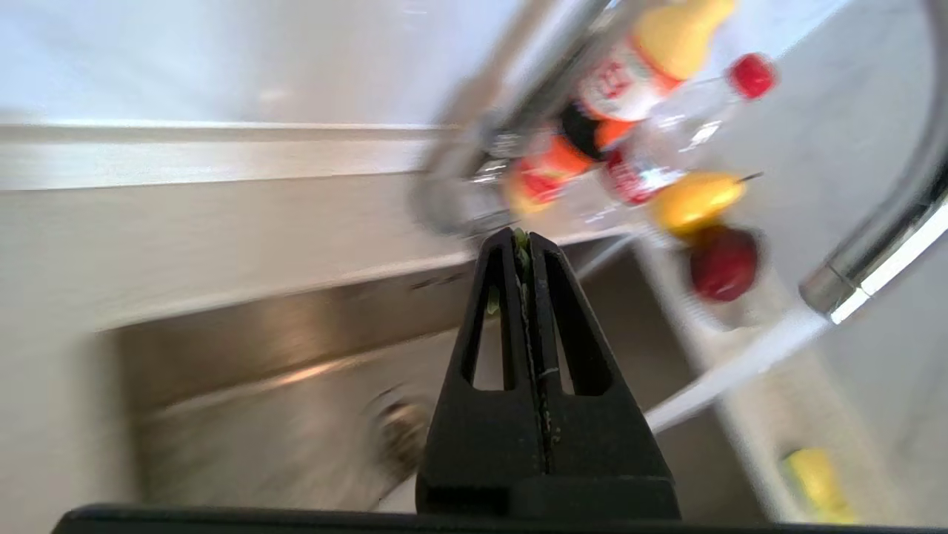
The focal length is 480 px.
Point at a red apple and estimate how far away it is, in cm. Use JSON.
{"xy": [726, 256], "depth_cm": 51.7}
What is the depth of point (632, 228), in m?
0.55
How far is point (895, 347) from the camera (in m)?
0.48
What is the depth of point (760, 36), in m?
0.48
